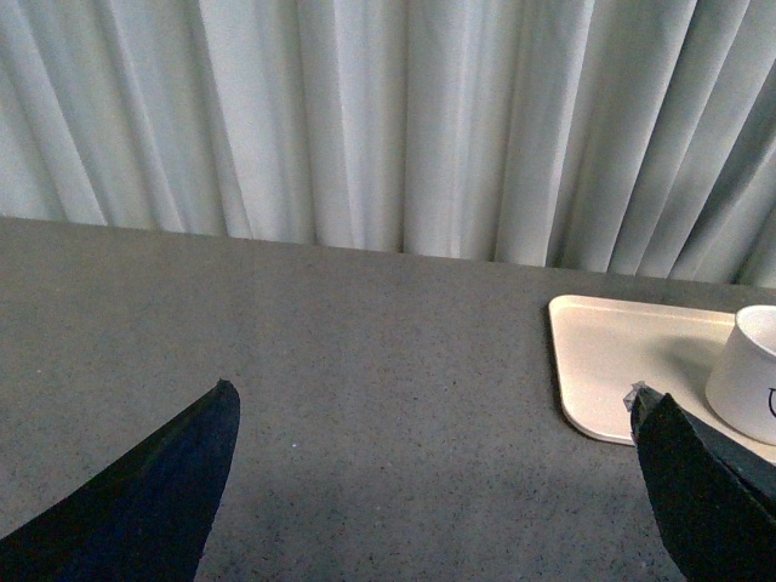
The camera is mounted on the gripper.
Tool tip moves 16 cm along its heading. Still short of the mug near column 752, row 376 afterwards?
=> yes
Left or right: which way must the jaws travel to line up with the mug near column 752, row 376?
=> right
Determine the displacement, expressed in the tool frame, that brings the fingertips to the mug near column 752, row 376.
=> right: 28.0 cm / down: 17.4 cm / forward: 22.0 cm
